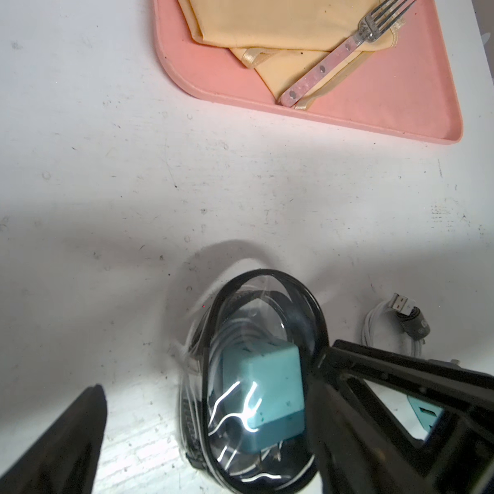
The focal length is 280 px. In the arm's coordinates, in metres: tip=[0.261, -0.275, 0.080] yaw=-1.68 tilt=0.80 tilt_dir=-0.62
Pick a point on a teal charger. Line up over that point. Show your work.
Teal charger: pixel (265, 384)
Where the gripper would land: (151, 363)
Offset right in the picture ≈ 0.050 m
Offset up in the picture ≈ -0.009 m
Picture right, in the arm's axes = (cos(yaw), sin(yaw)) = (cos(-1.68), sin(-1.68)) = (-0.109, -0.994)
Picture up, in the arm's axes = (-sin(yaw), cos(yaw)) = (0.994, -0.109)
Move = offset right × picture right + offset up × picture up = 0.050 × (-0.109, -0.994) + (-0.009) × (0.994, -0.109) = (-0.014, -0.049) m
Target = tip + move = (0.261, -0.275) + (-0.014, -0.049) = (0.247, -0.324) m
Length of the move = √((-0.014)² + (-0.049)²) = 0.051 m
Lined up already (within 0.02 m)? 0.051 ≥ 0.02, so no
